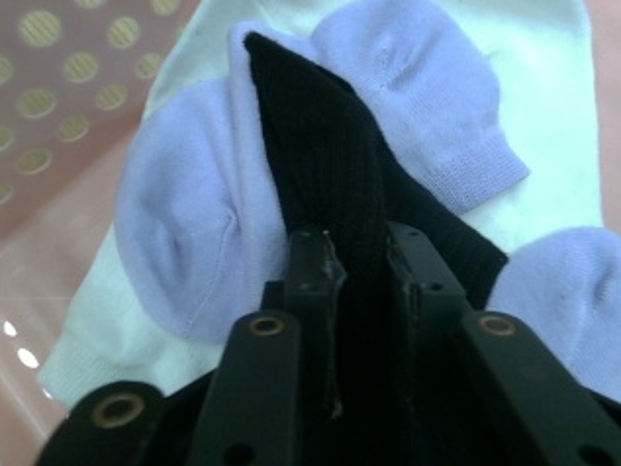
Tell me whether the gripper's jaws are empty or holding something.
The jaws are holding a piece of black ribbed fabric.
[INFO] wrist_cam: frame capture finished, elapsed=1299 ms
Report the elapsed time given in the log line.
The elapsed time is 1299 ms.
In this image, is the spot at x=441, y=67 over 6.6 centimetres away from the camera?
yes
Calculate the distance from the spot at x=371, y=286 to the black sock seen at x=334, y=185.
2.4 centimetres
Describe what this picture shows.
A black gripper is holding a black ribbed sock above light purple socks and a pale white cloth, inside a pinkish container with round holes in its side.
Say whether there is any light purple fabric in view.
Yes, there is light purple fabric in view.
